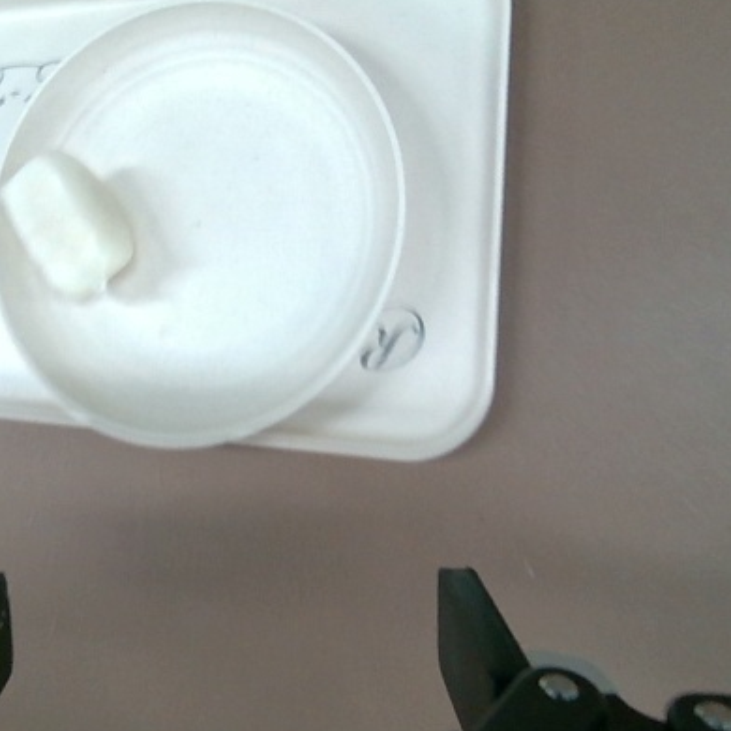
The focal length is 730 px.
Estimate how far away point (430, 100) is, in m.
0.305
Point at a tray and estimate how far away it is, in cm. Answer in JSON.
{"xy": [456, 149], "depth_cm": 30.0}
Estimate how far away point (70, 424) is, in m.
0.349
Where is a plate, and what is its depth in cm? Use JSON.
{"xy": [233, 225], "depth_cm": 32.7}
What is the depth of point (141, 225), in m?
0.342
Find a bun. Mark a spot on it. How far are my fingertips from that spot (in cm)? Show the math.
Where the fingertips would meet: pixel (225, 583), depth ≈ 16.4 cm
Bun: pixel (66, 229), depth ≈ 30.5 cm
Forward = object depth − fingertip depth = 30.5 − 16.4 = 14.1 cm
Right of the fingertips ≈ -7.6 cm
Down from the fingertips ≈ -9.8 cm
Straight-line distance = √(forward² + right² + down²) = √(14.1² + (-7.6)² + (-9.8)²) = 18.8 cm
